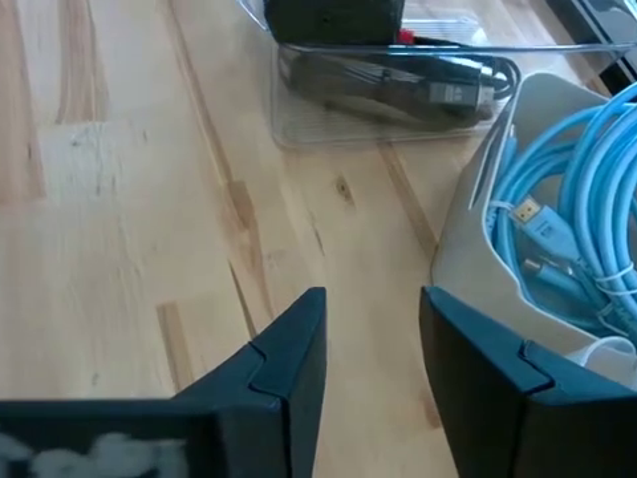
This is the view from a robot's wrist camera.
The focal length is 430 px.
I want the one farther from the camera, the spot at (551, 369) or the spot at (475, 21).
the spot at (475, 21)
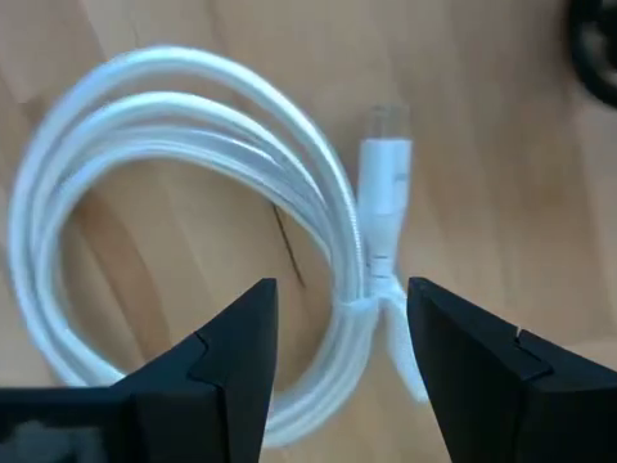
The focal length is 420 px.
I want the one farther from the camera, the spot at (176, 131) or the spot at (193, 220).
the spot at (193, 220)
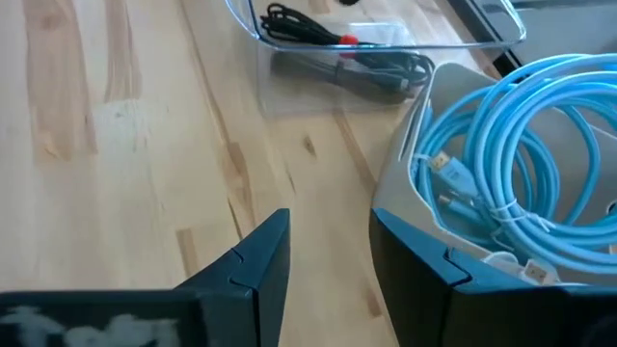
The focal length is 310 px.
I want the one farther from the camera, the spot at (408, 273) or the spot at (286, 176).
the spot at (286, 176)
